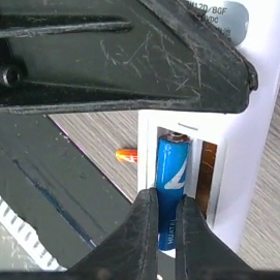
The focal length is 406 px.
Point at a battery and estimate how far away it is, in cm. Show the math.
Position in the image: (175, 169)
Edge pixels: (168, 250), (174, 134)
Apparent span = √((174 - 168)² + (250 - 134)²) = 116 px
Real span ≈ 4.2 cm
Distance = focal length × real span / apparent span = 406 × 4.2 / 116 = 14.7 cm
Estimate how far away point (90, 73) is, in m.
0.12
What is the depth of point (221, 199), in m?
0.14
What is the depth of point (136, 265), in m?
0.08
